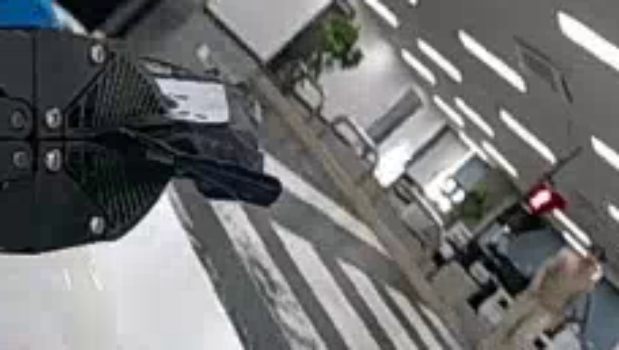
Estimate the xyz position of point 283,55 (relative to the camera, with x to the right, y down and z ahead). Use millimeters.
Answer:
(-298, -1447, 7088)

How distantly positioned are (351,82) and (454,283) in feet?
8.90

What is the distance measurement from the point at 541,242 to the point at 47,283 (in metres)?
7.80

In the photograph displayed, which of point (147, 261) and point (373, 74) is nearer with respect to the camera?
point (147, 261)

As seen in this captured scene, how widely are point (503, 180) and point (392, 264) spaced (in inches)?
70.86

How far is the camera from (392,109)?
23.483 feet

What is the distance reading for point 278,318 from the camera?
2.89 m

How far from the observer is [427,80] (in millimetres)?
7101

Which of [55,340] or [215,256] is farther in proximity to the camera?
[215,256]

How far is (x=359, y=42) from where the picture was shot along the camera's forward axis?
23.073ft

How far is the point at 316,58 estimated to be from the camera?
706.0cm

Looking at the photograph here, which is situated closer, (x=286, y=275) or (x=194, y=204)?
(x=194, y=204)

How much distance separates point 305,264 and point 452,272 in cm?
357.6

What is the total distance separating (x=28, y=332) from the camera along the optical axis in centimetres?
36.4

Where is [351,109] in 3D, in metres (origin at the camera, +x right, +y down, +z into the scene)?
(0.527, -0.803, 7.179)

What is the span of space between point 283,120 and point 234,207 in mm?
3585

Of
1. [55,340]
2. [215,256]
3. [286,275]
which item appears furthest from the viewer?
[286,275]

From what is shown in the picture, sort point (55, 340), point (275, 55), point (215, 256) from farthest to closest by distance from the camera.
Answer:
point (275, 55), point (215, 256), point (55, 340)

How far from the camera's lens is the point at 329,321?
11.426ft

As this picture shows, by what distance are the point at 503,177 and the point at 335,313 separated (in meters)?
4.21

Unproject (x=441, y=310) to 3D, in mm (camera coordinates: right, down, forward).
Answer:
(1494, 1524, 6657)

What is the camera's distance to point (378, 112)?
7.16 meters

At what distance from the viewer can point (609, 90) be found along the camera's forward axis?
4.90 meters
